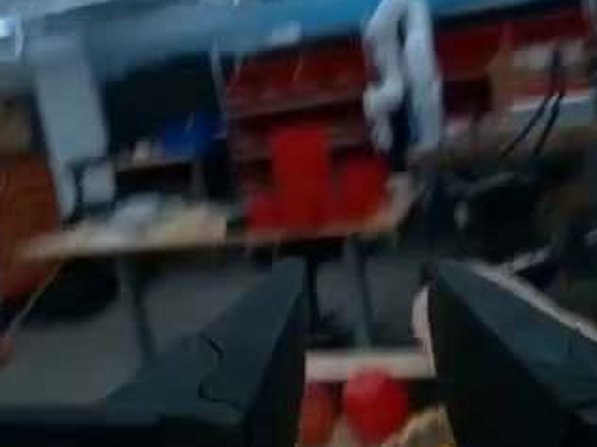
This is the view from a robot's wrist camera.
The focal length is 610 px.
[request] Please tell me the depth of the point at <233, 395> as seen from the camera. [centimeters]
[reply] 6
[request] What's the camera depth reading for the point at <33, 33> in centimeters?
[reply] 493
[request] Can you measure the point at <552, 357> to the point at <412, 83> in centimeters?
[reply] 219
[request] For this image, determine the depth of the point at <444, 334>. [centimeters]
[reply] 10
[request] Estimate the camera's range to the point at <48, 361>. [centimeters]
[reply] 344
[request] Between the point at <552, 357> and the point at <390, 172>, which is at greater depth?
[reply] point at <390, 172>
